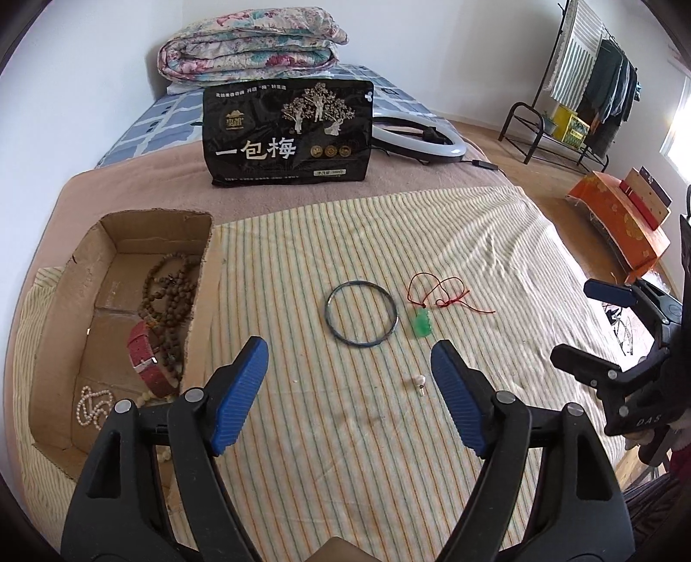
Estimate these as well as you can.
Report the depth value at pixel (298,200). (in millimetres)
roughly 346 millimetres
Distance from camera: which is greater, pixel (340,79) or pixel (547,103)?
pixel (547,103)
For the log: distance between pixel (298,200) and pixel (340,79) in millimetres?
roughly 177 millimetres
